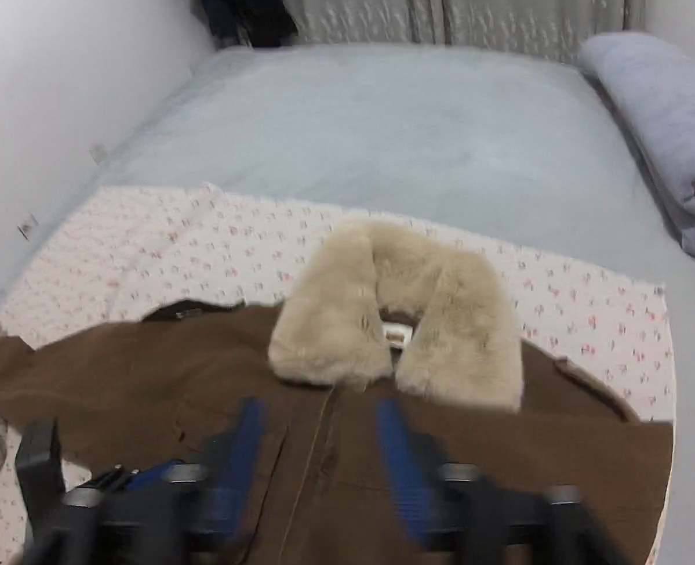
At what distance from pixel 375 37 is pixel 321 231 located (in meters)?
1.85

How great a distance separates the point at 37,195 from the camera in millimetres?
1055

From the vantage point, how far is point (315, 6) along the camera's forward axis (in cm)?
167.2

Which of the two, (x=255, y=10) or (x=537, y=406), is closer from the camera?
(x=537, y=406)

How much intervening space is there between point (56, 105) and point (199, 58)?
1041mm

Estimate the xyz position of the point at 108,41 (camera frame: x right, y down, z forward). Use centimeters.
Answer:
(-111.3, -121.6, 114.6)

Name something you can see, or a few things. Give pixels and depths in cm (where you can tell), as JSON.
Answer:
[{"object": "collar", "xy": [395, 324], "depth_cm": 35.1}, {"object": "jacket", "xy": [308, 515], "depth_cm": 26.1}, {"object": "folded blue-grey blanket", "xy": [679, 138]}]

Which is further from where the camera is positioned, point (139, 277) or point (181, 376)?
point (139, 277)

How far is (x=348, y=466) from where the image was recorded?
0.28 metres

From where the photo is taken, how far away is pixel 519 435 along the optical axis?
26.9 centimetres

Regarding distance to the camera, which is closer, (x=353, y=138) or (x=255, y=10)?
(x=353, y=138)

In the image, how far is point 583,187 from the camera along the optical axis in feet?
1.69

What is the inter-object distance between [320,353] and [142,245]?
43.2 centimetres

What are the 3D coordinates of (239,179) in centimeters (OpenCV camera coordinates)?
(-20.3, -19.9, 64.2)

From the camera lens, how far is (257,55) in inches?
47.39

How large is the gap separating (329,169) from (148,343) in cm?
41.5

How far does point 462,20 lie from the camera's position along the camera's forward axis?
58.97 inches

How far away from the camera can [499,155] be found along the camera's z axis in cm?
58.7
